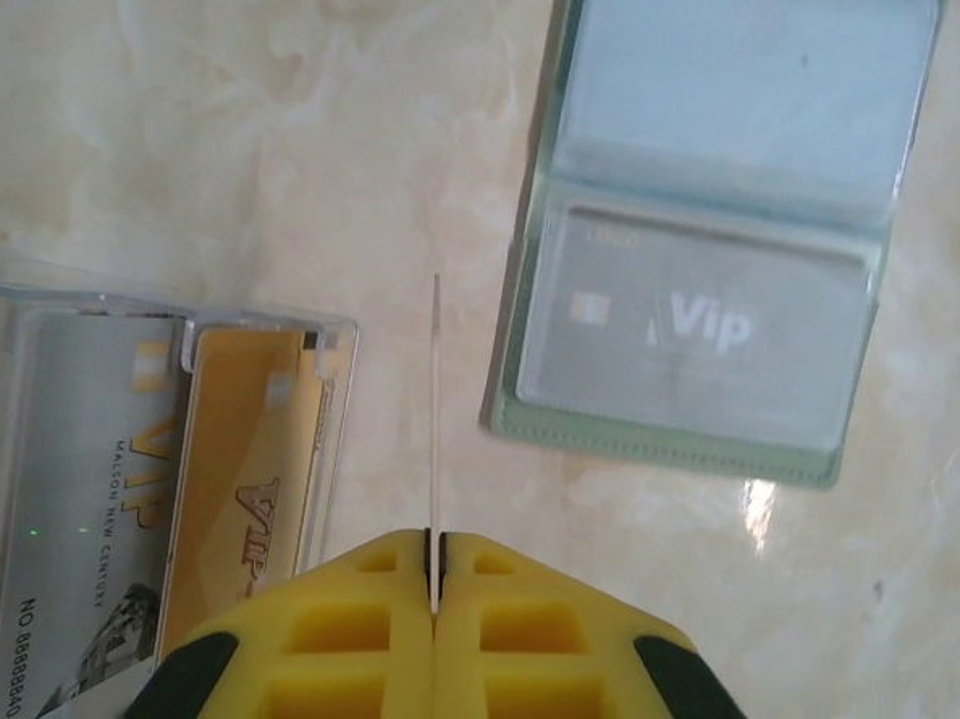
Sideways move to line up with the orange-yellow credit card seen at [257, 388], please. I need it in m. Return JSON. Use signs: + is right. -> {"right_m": -0.044}
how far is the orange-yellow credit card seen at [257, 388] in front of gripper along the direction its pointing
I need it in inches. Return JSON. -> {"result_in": 2.5}
